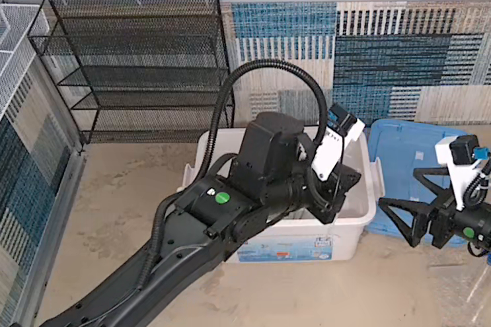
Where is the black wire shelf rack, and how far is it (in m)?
(122, 64), 1.117 m
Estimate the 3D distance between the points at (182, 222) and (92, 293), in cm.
10.7
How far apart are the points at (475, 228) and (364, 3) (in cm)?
58.0
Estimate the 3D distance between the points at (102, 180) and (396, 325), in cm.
71.6
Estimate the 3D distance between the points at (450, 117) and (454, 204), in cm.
67.7
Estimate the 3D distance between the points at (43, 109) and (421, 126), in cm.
89.9
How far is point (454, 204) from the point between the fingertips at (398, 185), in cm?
10.5
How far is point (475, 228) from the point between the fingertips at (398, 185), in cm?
13.4
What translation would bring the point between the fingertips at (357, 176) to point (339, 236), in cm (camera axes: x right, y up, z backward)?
-1.1, -10.7, -17.4
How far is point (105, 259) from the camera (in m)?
1.015
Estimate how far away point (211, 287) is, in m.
0.974
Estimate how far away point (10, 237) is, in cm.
98.3
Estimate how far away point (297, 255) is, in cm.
97.0
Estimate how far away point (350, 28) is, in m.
1.073
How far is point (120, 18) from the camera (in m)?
1.033
